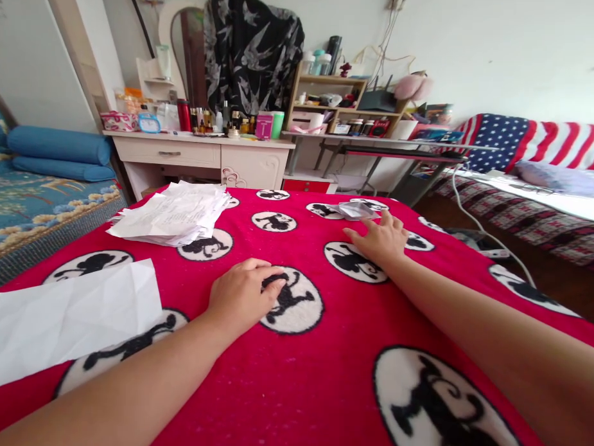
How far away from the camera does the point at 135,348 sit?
17.5 cm

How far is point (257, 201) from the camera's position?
58.9 cm

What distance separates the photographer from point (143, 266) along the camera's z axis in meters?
0.272

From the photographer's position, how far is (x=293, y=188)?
1.201 m

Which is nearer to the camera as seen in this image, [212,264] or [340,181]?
[212,264]

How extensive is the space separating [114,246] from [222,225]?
215 millimetres

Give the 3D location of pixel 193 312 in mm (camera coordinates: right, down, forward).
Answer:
(-130, 152, 227)

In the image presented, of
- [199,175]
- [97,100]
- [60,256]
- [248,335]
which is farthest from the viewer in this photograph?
[199,175]

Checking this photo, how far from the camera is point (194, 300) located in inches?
9.50

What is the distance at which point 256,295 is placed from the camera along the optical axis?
22.7cm

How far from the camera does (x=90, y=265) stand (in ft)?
0.829

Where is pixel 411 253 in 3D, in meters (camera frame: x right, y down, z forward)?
(0.221, 0.081, 0.456)

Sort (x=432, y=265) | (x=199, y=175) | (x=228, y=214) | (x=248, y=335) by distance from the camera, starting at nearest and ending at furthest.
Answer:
(x=248, y=335) < (x=432, y=265) < (x=228, y=214) < (x=199, y=175)

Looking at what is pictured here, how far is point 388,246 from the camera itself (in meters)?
0.392

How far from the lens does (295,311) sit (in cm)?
26.7

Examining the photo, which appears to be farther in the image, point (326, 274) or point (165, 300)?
point (326, 274)

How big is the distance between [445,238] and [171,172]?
169.6 cm

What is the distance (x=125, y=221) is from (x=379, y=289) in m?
0.452

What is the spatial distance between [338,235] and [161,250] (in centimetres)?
37.1

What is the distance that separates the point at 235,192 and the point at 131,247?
1.308 ft

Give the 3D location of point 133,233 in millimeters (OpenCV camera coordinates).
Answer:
(-266, 22, 273)

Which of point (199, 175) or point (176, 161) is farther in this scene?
point (199, 175)

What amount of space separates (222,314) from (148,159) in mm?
1228
